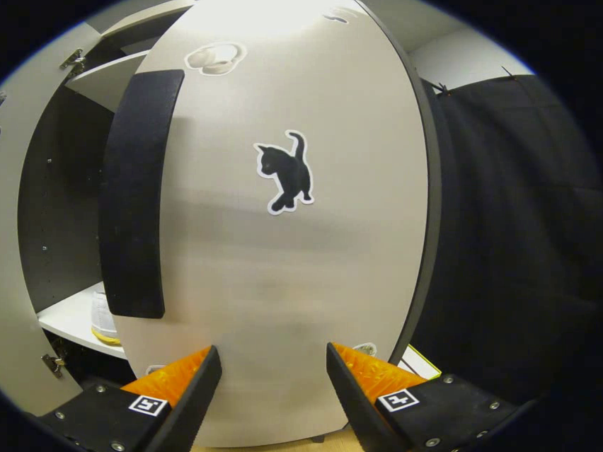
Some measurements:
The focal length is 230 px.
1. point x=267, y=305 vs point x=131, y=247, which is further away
point x=267, y=305
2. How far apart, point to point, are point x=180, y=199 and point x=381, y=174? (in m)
0.139
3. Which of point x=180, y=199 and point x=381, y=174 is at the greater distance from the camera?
point x=381, y=174
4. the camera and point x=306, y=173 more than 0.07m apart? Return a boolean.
true
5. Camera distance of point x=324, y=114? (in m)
0.141
